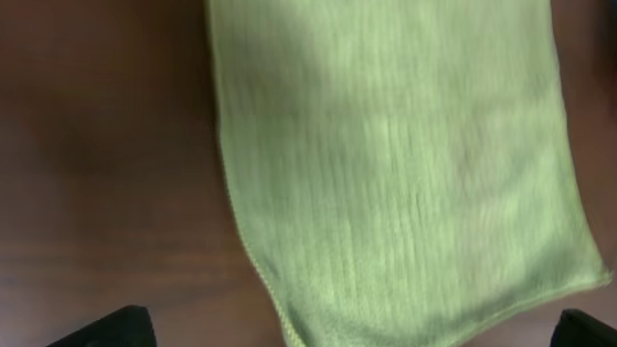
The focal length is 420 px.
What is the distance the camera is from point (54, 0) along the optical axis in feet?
0.62

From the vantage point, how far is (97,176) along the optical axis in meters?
0.19

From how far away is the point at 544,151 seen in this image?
0.35 meters

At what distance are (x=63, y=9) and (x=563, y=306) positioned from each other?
1.325 feet

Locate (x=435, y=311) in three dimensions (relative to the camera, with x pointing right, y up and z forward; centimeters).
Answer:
(8.4, -9.2, 26.6)

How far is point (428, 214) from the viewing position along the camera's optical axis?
0.901ft

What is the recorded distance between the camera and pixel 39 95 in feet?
0.60

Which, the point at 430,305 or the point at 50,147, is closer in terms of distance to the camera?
the point at 50,147

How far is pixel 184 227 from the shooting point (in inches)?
8.03

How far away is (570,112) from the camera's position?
37.2 cm

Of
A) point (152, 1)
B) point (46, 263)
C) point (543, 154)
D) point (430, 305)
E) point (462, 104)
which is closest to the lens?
point (46, 263)

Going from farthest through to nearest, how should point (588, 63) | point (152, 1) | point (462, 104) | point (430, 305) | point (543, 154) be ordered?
point (588, 63) → point (543, 154) → point (462, 104) → point (430, 305) → point (152, 1)

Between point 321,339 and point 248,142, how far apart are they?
0.373 ft

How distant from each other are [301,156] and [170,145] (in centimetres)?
6.9

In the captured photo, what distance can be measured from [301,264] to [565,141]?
288 millimetres

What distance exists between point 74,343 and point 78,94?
144mm

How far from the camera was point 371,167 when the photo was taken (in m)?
0.26

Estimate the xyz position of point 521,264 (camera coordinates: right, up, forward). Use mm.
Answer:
(170, -73, 315)

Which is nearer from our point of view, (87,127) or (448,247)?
(87,127)

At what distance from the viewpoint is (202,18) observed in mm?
219

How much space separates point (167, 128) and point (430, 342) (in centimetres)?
20.5

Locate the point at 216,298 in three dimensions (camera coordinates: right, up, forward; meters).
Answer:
(-0.044, -0.061, 0.207)
